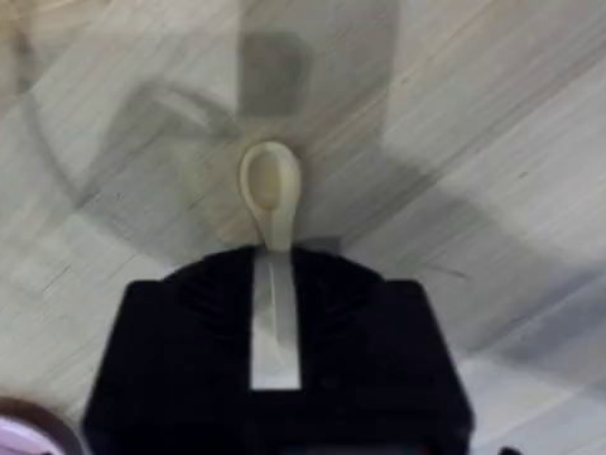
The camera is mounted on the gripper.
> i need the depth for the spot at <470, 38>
177 millimeters
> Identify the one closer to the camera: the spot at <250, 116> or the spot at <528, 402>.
the spot at <250, 116>
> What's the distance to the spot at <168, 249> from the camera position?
203 millimeters
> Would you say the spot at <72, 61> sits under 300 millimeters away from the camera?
yes
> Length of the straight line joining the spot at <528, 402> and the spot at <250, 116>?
209 millimeters
